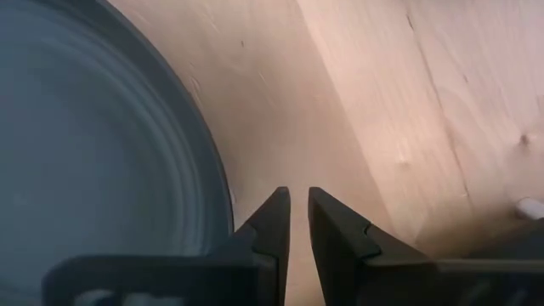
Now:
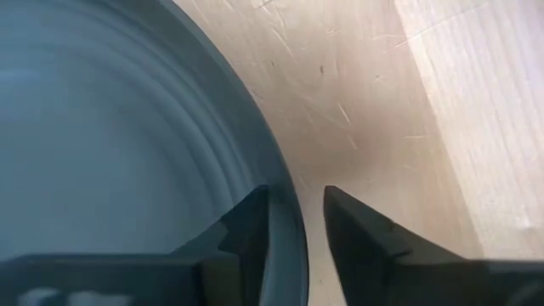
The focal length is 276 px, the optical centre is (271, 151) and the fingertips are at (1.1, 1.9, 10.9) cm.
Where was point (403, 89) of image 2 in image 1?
[306, 58]
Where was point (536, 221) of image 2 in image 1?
[408, 157]
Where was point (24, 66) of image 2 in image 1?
out of view
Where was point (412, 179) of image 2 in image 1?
[317, 129]
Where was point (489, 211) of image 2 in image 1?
[376, 151]
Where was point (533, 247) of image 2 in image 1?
[408, 177]
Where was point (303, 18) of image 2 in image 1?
[226, 4]
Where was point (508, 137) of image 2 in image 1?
[383, 93]
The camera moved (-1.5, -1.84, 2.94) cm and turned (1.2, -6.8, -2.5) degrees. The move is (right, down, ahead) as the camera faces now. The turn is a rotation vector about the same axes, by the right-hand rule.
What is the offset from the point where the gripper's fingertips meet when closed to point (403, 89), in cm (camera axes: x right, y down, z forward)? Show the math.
Match in image 1: (306, 58)
Lens distortion: small
Without the rotation = (306, 58) rotated by (-1.2, 6.8, 2.5) degrees = (344, 65)
Shift in x = 344 - 403 = -59 px
Pixels from centre = 344 - 271 = 73 px
Depth = (focal length * move right - pixels from centre * move ahead) / shift = (276 * (-1.5) - 73 * 2.94) / (-59) = (-414 - 214.62) / (-59) = -628.62 / (-59) = 10.7 cm
Right of the camera = (x - centre x) * depth / focal length = (403 - 271) * 10.7 / 276 = 5.1 cm
Down from the camera = (y - centre y) * depth / focal length = (89 - 151) * 10.7 / 276 = -2.4 cm
Offset = (right, down, depth) - fingertips = (5.1, -2.4, 10.7) - (1.1, 1.9, 10.9) = (4.0, -4.3, -0.2) cm
Between the fingers? no
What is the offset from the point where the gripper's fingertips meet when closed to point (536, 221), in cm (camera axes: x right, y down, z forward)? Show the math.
Match in image 1: (408, 157)
Lens distortion: small
Without the rotation = (408, 157) rotated by (-1.2, 6.8, 2.5) degrees = (451, 171)
Shift in x = 451 - 536 = -85 px
Pixels from centre = 451 - 271 = 180 px
Depth = (focal length * move right - pixels from centre * move ahead) / shift = (276 * (-1.5) - 180 * 2.94) / (-85) = (-414 - 529.2) / (-85) = -943.2 / (-85) = 11.1 cm
Right of the camera ~ 10.8 cm
Down from the camera ~ 2.9 cm
Offset = (right, down, depth) - fingertips = (10.8, 2.9, 11.1) - (1.1, 1.9, 10.9) = (9.7, 1.0, 0.2) cm
Between the fingers? no
